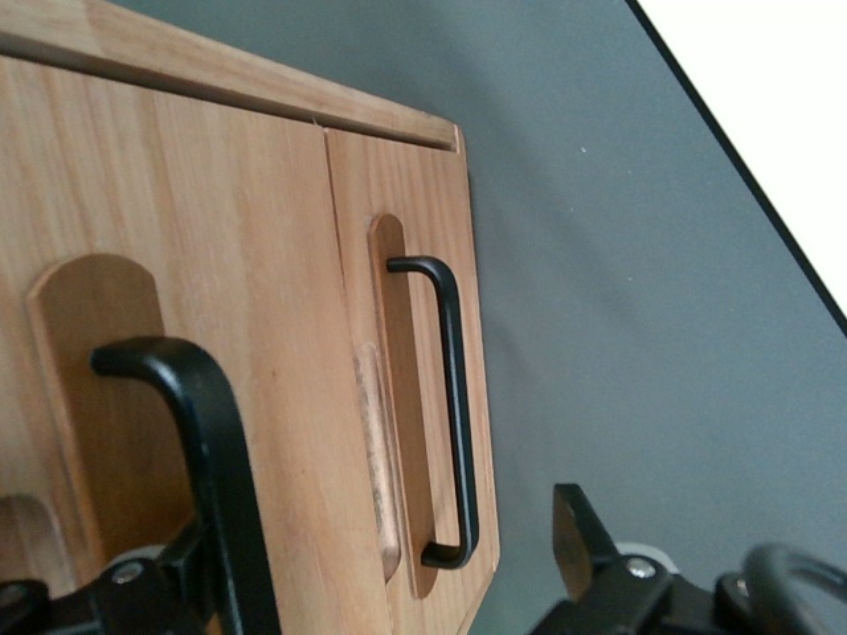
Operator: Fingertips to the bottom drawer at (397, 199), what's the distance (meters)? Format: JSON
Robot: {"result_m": 0.163}
